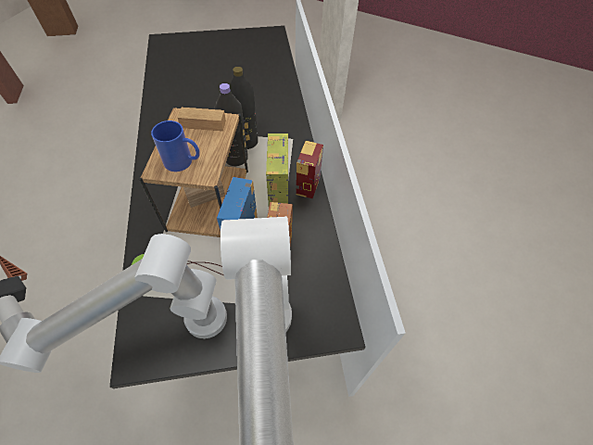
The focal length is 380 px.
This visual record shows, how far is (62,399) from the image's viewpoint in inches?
65.48

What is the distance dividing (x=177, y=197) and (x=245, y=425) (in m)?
0.894

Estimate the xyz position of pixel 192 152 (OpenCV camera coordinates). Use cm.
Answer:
(-29.4, -19.7, 106.1)

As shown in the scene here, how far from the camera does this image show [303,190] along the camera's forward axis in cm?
128.5

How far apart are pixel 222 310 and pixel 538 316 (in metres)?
1.697

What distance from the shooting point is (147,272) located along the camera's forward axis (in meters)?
0.737

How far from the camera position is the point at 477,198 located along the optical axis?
2.328 m

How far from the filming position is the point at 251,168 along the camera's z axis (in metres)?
1.380

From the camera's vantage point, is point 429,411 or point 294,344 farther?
point 429,411

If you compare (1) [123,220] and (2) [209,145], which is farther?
(1) [123,220]

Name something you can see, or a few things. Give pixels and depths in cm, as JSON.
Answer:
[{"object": "box", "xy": [277, 168], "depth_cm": 112.3}, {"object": "mug", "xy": [175, 148], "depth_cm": 95.5}, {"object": "bottle", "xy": [247, 105], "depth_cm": 127.1}, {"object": "block", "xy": [202, 119], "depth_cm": 108.0}]

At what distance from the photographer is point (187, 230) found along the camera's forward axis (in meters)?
1.207

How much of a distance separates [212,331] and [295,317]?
0.757 feet

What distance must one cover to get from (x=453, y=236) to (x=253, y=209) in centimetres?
145.8

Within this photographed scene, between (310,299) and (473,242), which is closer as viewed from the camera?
(310,299)

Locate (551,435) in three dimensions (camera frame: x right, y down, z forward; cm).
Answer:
(109.9, 91.5, 161.9)

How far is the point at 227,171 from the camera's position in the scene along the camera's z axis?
4.418 ft

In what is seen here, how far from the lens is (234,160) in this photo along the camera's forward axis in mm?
1360
